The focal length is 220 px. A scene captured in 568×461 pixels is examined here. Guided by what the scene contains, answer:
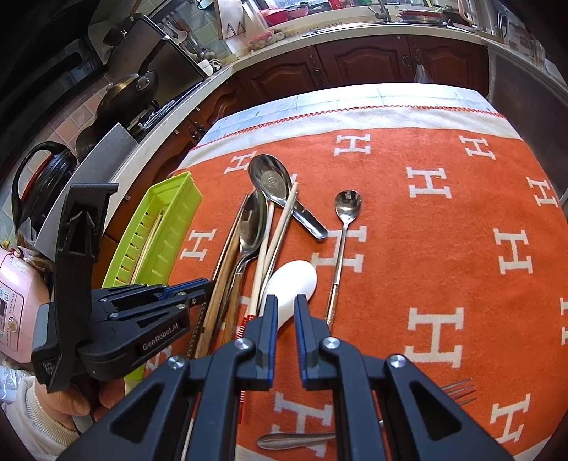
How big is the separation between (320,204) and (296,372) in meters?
0.157

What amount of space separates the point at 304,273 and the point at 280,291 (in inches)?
0.94

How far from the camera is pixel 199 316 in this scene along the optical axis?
0.190 m

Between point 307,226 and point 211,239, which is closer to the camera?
point 307,226

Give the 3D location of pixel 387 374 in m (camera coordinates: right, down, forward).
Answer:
(0.036, 0.046, 0.061)

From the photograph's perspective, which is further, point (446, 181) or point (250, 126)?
point (250, 126)

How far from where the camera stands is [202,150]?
1.336ft

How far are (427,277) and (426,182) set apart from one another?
10.2cm

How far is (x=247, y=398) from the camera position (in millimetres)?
143

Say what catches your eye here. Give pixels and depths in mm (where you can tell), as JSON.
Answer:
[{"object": "pink appliance", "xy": [16, 305]}, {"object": "orange cloth", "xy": [408, 248], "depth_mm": 158}, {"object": "dark pan", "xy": [128, 94], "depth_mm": 420}]

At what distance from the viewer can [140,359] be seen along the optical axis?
3.47 inches

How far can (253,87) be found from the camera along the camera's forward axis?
75.3 cm

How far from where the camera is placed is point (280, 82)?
0.716m

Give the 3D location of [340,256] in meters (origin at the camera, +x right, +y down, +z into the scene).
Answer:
(0.046, 0.010, 0.176)

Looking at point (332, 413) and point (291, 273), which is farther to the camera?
point (291, 273)

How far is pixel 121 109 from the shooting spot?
0.449 metres

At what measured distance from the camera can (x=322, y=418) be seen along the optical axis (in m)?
0.116

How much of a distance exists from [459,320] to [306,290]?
0.125 m
